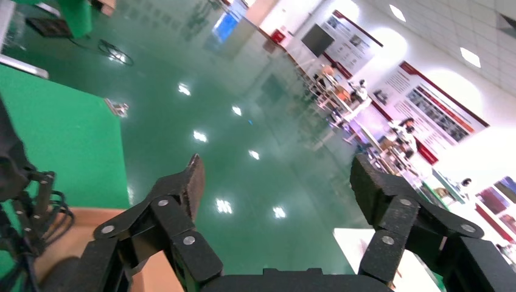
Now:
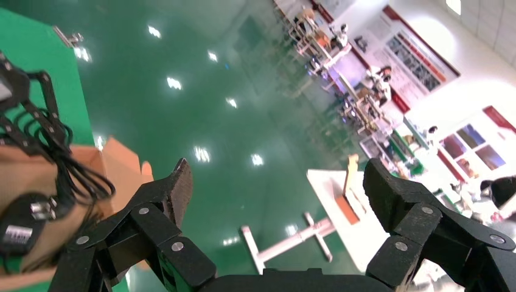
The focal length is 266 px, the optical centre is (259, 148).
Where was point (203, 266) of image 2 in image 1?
on the gripper
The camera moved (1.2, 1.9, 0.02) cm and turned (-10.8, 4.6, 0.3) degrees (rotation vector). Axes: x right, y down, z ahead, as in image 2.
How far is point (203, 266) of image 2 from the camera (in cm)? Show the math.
Same point in image 1: it moves with the camera, so can't triangulate
Depth ≈ 7.4 cm
